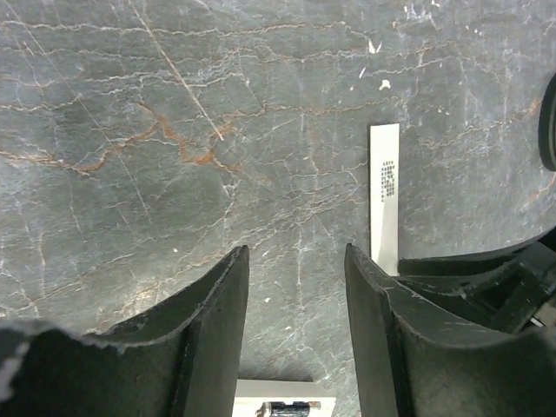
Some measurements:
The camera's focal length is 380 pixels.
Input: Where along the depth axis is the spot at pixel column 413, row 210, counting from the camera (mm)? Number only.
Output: 278
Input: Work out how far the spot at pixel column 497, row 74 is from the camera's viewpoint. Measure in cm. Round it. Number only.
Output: 32
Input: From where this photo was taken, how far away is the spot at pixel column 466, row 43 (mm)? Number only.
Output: 284
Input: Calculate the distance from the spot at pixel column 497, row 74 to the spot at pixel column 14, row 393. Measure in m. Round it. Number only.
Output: 0.38
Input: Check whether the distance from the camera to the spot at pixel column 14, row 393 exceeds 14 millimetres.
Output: yes
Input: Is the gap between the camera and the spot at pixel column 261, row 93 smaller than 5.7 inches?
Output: no
